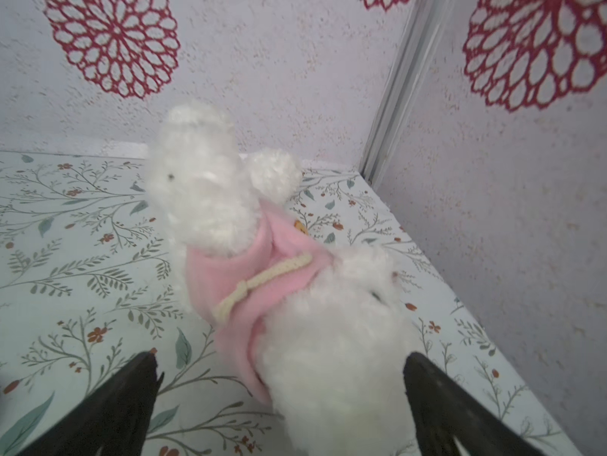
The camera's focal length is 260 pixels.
> Find the distance between pixel [73, 249] and the camera.
247 mm.
> Quick sanity check: pixel [412, 127] more than 190 mm out from the camera?
Yes.
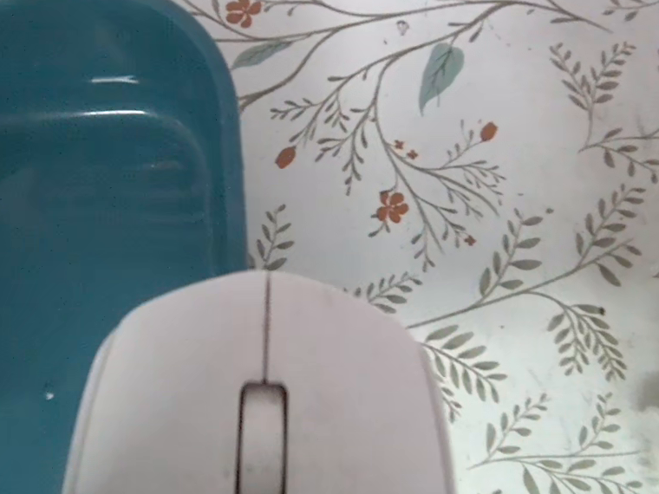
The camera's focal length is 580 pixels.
> Find the distance between pixel [166, 158] and the camera.
240 mm.
> Quick sanity check: pixel [317, 466] more than 200 mm out from the camera?
No.
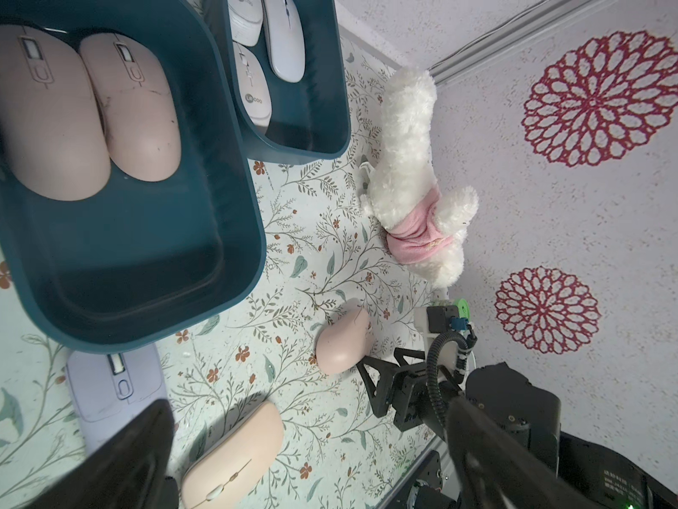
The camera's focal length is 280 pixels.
> Find the distance between pixel [490, 299] and the camera.
681 mm.
> Quick sanity check: pixel [634, 390] more than 400 mm out from the camera?
Yes.
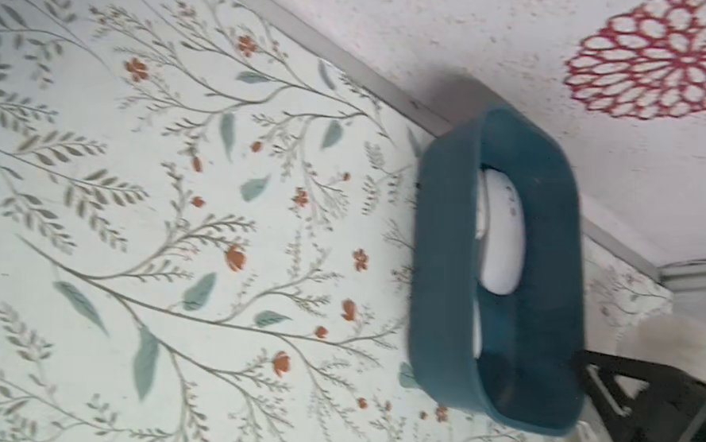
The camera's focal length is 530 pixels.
> Find the distance between pixel [320, 161] and the camera.
403 mm.
> Quick sanity check: pixel [51, 106] more than 490 mm out from the camera?
No.
